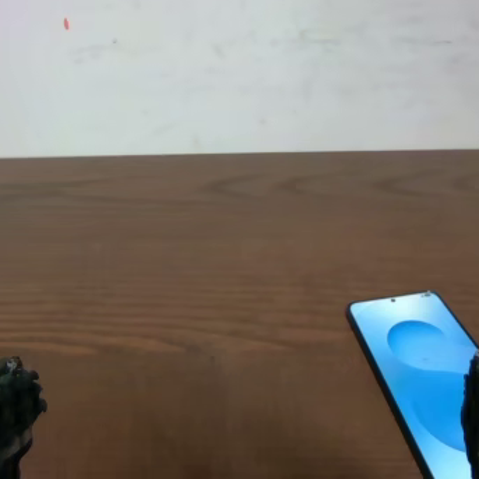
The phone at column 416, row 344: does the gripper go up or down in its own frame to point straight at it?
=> It's down in the gripper's frame.
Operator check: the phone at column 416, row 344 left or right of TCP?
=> Looks like right.
